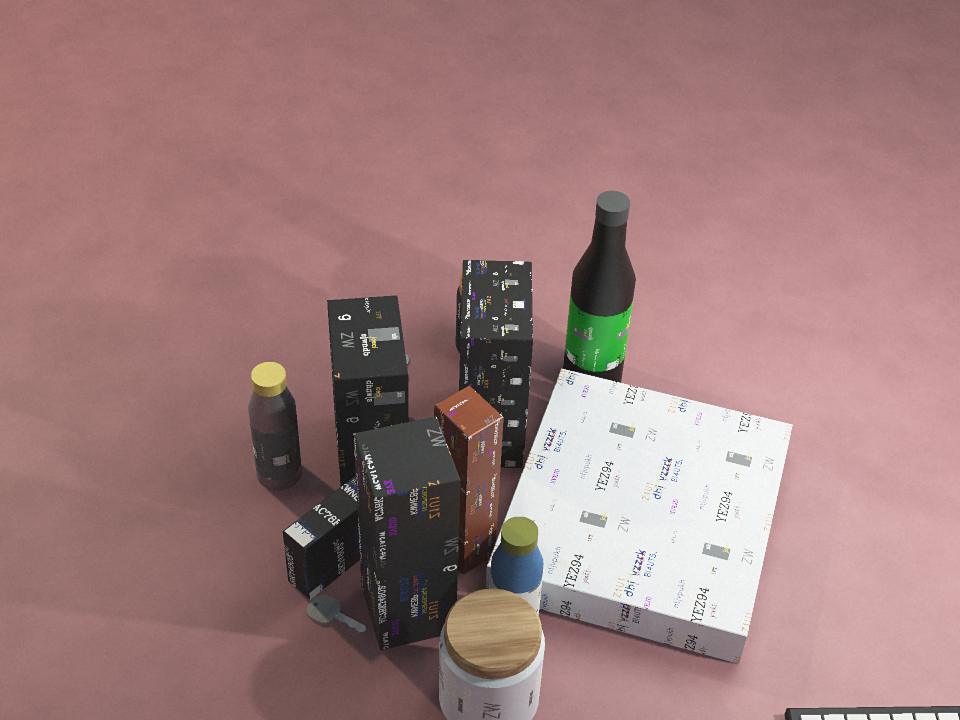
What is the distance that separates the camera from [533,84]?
182.3 centimetres

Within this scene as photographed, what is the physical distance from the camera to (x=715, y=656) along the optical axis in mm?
1252

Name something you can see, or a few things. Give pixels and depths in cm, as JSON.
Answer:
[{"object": "bottle", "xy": [602, 295], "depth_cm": 135.7}]

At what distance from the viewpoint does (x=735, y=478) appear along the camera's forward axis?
133.6 centimetres

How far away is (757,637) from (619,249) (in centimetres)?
36.7

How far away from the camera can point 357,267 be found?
1.582 meters

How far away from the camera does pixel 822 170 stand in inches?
67.76

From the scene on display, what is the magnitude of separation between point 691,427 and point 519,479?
17.0cm

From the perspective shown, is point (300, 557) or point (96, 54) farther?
point (96, 54)

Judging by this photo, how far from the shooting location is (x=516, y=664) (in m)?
1.122

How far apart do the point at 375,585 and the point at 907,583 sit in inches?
19.10

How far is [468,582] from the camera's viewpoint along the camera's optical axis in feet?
4.268

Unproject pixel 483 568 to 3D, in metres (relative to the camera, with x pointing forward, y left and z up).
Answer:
(1.312, -0.003, -0.187)

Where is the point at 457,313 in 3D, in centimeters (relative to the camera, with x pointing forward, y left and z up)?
(145.7, 2.2, 4.6)

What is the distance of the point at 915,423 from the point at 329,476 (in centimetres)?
58.0

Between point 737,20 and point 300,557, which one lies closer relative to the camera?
point 300,557

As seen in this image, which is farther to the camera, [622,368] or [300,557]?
[622,368]

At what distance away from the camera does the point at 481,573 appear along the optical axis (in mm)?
1308
